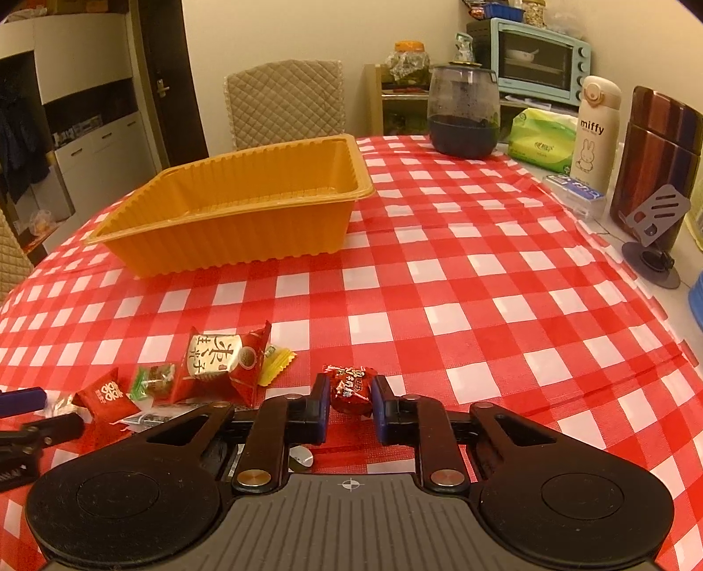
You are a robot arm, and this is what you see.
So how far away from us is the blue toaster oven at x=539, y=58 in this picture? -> Roughly 34.0 in
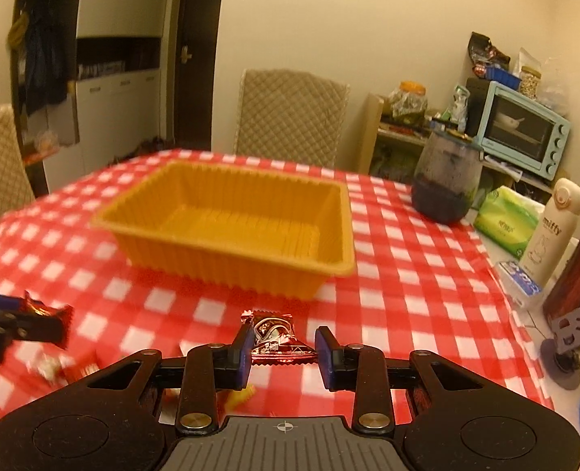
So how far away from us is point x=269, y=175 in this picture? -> Roughly 16.8 in
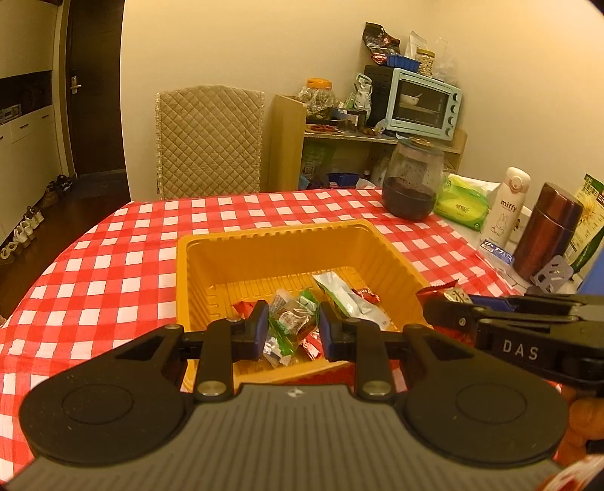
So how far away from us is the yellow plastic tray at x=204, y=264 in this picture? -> Roughly 13.4 in
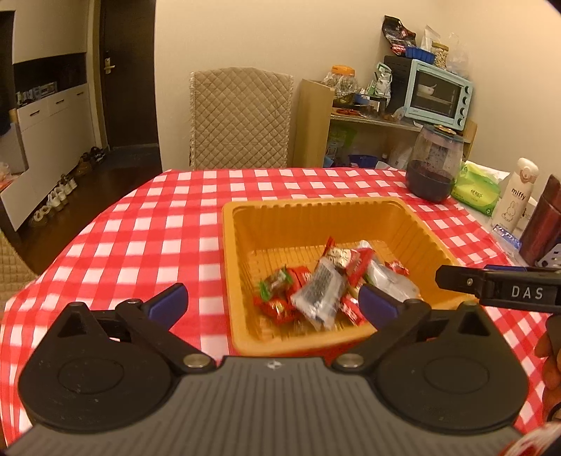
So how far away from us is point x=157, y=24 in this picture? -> Roughly 34.9 in
